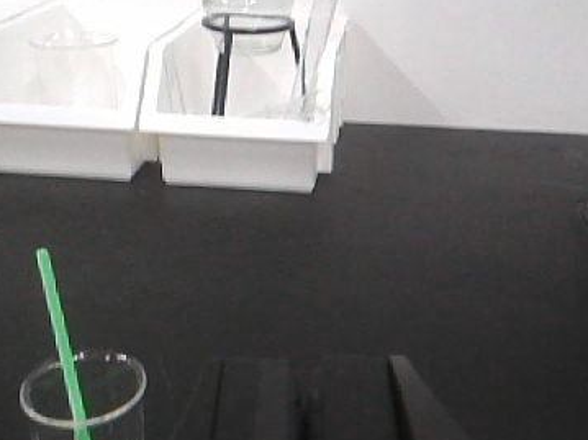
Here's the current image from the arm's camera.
(1) Looking at this photo, is the point at (189, 360) farther from the camera than the green spoon near (72, 395)? (yes/no)
Solution: yes
(2) Tell me the distance from the camera to the point at (497, 370). Give it in centimeters. Roughly is fine.
Solution: about 45 cm
(3) Given 50 cm, is the point at (295, 66) nearer the camera than that? (yes/no)
Solution: no
(4) Need depth of the point at (336, 61) from the camera. Give it in centimeters. Roughly is fine.
Solution: about 67 cm
(5) Taking depth into account, what's the distance between the green spoon near (72, 395) and the point at (295, 66)? Give it in centimeters. Roughly is fine.
Solution: about 46 cm
(6) Let me know the depth of the point at (462, 288). Give it in centimeters. Roughly is fine.
Solution: about 54 cm
